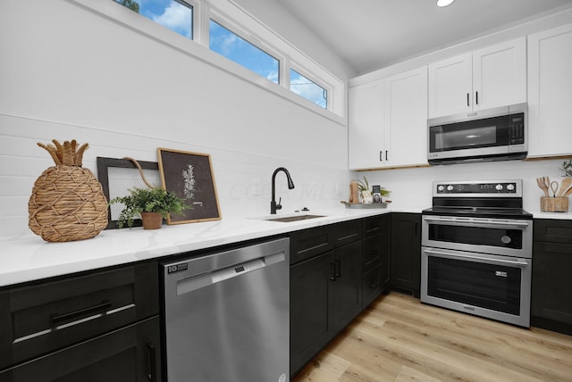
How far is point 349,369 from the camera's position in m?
1.61

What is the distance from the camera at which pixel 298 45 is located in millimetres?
2607

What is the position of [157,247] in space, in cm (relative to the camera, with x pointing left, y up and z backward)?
(42, -19, -84)

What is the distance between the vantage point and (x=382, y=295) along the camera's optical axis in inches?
109

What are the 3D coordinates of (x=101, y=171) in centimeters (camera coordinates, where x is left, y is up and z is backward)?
(92, 10, -126)

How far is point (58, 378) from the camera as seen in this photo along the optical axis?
0.65 metres

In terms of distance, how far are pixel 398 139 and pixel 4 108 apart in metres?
3.24

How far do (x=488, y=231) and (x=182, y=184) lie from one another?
2.58 meters

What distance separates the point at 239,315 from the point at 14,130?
1.22m

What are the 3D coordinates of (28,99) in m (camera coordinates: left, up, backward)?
(1.11, 0.40, -1.10)

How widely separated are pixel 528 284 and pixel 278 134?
2.46 metres

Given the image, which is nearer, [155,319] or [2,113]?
[155,319]

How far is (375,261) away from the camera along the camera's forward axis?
2.48 metres

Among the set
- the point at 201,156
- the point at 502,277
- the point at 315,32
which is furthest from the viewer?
the point at 315,32

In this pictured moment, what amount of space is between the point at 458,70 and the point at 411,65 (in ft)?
1.62

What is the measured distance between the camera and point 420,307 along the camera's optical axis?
2.49 meters

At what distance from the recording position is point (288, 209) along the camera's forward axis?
2.40 metres

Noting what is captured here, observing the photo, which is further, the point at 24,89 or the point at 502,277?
the point at 502,277

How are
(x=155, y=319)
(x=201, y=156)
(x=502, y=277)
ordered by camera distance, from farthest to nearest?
(x=502, y=277)
(x=201, y=156)
(x=155, y=319)

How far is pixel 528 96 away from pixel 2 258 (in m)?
3.58

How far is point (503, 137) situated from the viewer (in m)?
2.41

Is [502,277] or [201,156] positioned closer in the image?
[201,156]

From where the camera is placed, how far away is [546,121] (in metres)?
2.28
